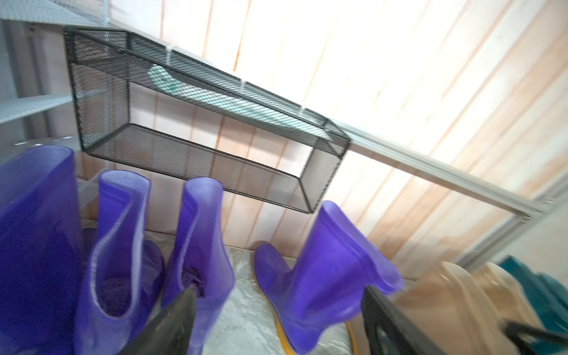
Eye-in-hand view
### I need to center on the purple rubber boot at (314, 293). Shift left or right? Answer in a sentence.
The purple rubber boot at (314, 293) lies to the gripper's right.

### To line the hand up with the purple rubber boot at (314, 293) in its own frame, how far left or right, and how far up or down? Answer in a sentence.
The sideways and vertical offset from the gripper's axis to the purple rubber boot at (314, 293) is 2.3 in to the right and 8.4 in down.

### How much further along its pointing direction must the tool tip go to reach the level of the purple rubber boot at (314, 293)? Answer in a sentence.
Measured along the approach axis, the fingertips are short of the purple rubber boot at (314, 293) by 6.0 in.

